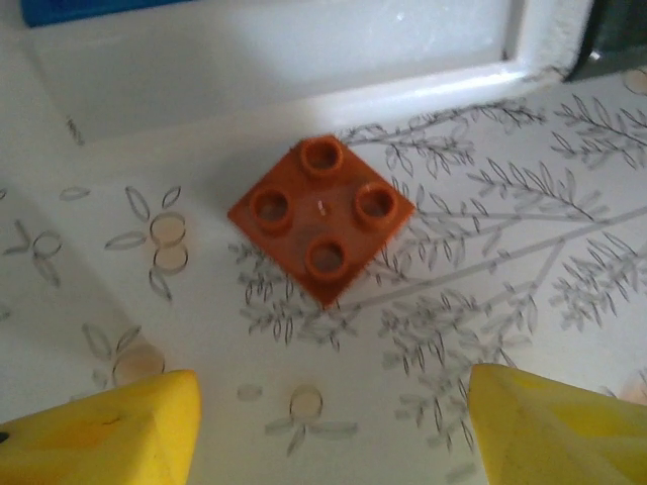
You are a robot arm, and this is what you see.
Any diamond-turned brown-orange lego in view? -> yes
